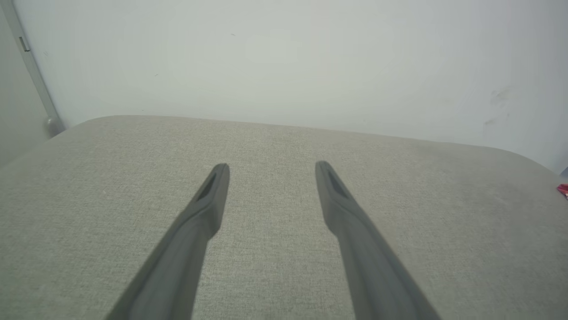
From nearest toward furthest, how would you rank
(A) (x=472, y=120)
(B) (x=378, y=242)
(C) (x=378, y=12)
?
(B) (x=378, y=242) < (C) (x=378, y=12) < (A) (x=472, y=120)

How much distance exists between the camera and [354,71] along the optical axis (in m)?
0.617

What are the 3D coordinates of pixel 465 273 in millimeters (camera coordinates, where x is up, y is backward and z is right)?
(-129, -223, 194)

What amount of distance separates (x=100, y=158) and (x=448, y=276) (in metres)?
0.468

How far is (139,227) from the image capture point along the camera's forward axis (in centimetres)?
22.6

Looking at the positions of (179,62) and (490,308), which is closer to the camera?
(490,308)

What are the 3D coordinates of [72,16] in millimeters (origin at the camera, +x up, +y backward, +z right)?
(348, -529, -537)

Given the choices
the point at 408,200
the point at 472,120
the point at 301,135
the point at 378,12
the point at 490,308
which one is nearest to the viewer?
the point at 490,308

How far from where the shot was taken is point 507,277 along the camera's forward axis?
22.3 cm

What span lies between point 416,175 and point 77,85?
906mm

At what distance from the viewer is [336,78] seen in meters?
0.627

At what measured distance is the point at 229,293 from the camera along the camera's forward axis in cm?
18.6

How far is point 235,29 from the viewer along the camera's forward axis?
55.7 cm

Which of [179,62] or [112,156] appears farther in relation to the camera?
[179,62]

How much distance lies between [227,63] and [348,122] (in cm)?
40.4

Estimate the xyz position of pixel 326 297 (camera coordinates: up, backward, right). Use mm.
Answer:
(-130, -192, 39)

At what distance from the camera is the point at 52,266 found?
18.2cm

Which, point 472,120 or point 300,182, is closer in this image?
point 300,182

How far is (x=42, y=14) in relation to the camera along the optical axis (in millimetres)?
522

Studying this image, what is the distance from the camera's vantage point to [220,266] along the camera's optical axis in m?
0.203

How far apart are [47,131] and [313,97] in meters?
0.833

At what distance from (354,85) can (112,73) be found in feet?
2.287

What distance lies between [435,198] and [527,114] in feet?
2.417
